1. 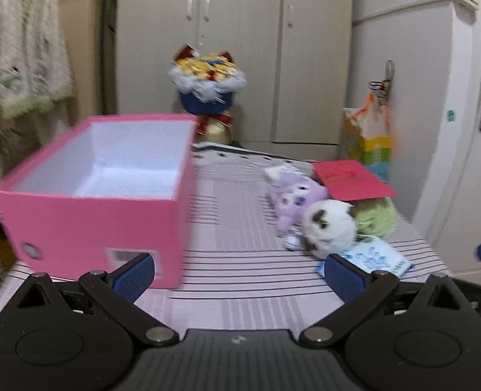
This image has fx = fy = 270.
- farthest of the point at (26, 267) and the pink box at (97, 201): The point at (26, 267).
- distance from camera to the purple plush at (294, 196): 38.5 cm.
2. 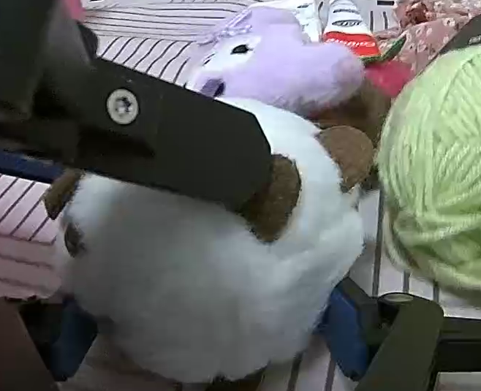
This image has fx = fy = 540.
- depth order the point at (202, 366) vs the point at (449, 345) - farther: The point at (202, 366).
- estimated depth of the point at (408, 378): 7.3 cm.
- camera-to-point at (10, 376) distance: 6.9 cm.
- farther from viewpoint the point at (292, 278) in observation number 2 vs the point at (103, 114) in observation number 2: The point at (292, 278) in observation number 2.
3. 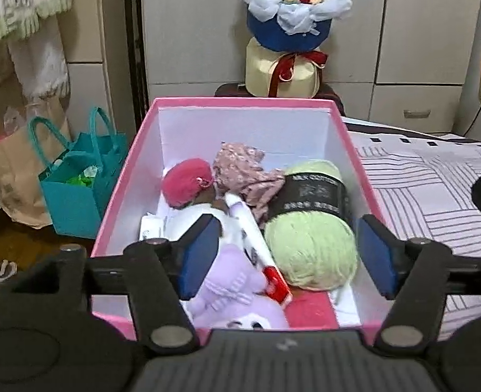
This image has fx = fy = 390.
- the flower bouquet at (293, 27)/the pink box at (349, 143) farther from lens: The flower bouquet.
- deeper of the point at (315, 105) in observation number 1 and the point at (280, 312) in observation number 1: The point at (315, 105) in observation number 1.
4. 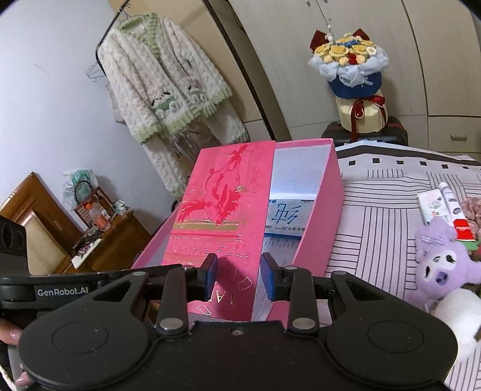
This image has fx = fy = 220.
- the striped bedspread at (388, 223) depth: 28.1 cm.
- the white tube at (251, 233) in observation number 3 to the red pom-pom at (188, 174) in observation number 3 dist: 11.9 cm.
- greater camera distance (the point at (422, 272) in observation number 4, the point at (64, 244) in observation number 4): The point at (64, 244) in observation number 4.
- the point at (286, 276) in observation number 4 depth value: 10.0 cm.
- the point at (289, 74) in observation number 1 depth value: 111.0 cm.
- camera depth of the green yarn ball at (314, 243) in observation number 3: 32.0 cm.
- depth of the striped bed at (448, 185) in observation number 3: 49.0 cm.
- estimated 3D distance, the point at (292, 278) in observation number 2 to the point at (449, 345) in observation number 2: 3.8 cm.
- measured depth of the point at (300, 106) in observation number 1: 118.9 cm.
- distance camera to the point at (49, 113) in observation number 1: 101.2 cm.
